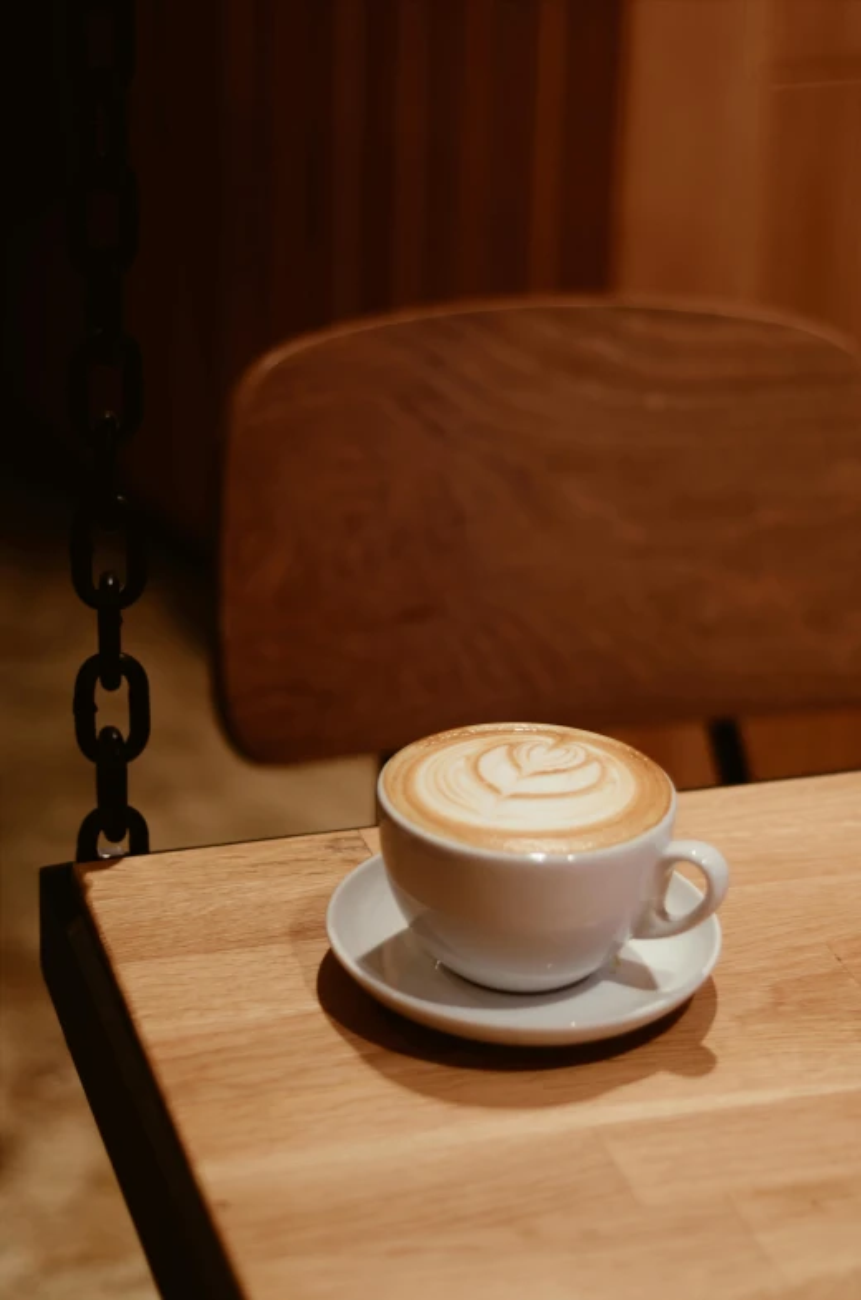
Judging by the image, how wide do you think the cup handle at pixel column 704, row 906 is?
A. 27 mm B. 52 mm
A

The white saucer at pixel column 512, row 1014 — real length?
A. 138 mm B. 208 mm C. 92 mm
A

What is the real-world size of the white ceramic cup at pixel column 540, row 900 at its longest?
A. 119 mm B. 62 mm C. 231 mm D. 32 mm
A

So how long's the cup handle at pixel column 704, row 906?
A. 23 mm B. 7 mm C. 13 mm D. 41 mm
D

